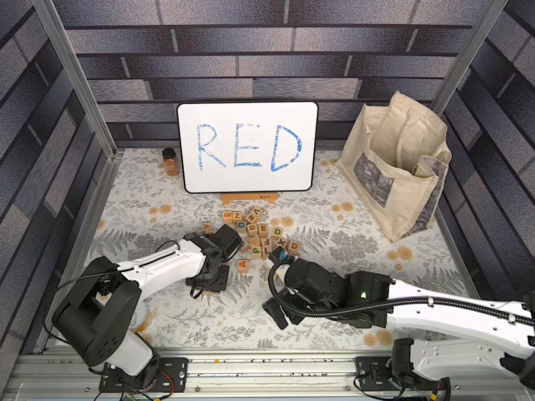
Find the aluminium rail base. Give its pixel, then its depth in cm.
(489, 395), 76.4 cm
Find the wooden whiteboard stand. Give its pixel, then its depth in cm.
(226, 197), 104.3 cm
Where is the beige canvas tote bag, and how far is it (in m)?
(395, 155), 1.055 m
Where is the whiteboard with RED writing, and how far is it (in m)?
(226, 147), 0.979 m
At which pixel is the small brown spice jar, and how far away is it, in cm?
(170, 162), 110.3 cm
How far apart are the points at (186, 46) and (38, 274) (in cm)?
76.5
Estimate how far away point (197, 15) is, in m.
0.888
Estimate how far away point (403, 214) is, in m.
0.934
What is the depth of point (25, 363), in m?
0.795
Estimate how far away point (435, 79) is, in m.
1.041
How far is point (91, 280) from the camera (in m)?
0.464
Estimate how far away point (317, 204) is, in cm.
107.6
